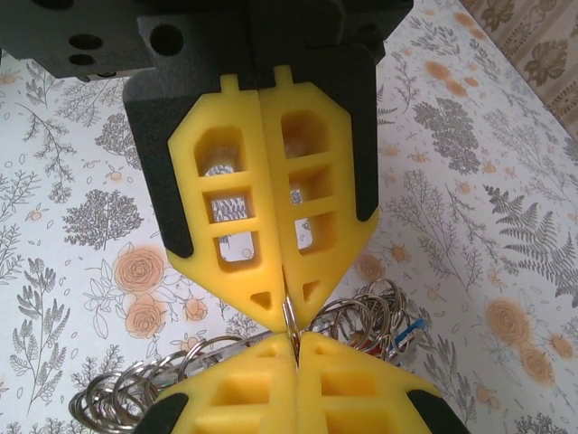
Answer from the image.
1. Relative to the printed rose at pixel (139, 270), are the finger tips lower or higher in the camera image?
lower
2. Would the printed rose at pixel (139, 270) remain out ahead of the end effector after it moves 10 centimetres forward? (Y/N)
Y
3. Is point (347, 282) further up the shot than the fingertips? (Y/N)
Y
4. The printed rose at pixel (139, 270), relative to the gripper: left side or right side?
left
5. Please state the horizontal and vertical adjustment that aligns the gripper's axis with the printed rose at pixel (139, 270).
12.6 centimetres left, then 9.2 centimetres down
